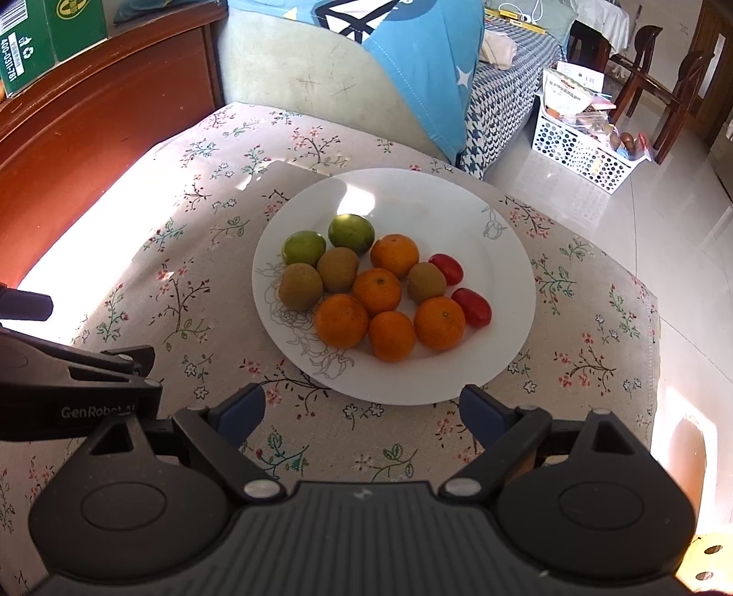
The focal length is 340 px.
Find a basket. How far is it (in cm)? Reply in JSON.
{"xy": [578, 151], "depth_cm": 87.1}
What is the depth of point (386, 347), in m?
0.193
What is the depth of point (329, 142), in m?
0.323
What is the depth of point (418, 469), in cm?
18.0
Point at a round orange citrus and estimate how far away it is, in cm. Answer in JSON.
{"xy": [439, 317], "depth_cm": 19.7}
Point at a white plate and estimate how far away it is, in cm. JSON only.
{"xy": [439, 214], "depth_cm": 27.2}
